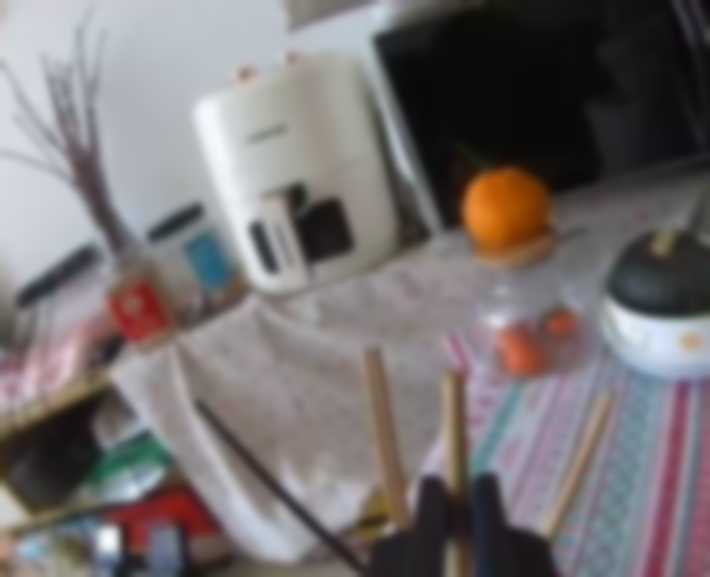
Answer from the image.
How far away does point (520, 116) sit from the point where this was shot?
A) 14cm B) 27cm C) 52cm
C)
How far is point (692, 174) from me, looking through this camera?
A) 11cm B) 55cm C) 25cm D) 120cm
B)
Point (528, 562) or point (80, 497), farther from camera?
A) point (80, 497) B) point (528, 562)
A)
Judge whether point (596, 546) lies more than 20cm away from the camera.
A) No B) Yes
B)
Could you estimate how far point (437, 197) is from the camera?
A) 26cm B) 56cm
B)
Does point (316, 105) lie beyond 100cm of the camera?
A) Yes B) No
B)
